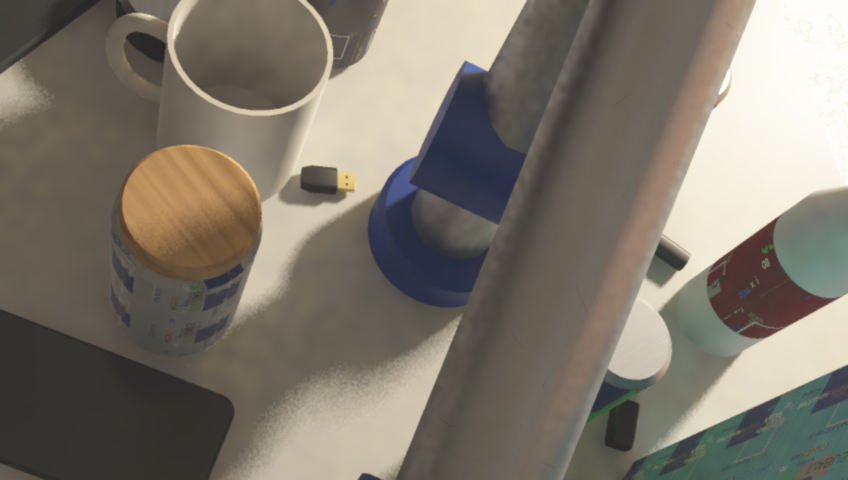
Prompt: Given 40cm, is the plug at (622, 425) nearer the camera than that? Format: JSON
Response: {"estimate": false}

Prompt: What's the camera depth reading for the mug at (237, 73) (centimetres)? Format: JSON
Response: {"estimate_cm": 65.3}

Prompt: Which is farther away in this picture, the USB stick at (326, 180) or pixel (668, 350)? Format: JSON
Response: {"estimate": "USB stick at (326, 180)"}

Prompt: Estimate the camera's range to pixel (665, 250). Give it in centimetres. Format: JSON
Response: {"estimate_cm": 70.1}

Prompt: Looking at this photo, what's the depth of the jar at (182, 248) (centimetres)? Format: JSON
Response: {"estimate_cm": 47.7}

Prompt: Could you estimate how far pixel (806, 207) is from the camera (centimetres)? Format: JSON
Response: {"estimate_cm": 57.9}

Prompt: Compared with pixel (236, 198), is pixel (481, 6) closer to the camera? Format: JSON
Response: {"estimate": false}

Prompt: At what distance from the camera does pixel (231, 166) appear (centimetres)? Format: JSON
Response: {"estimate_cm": 50.2}

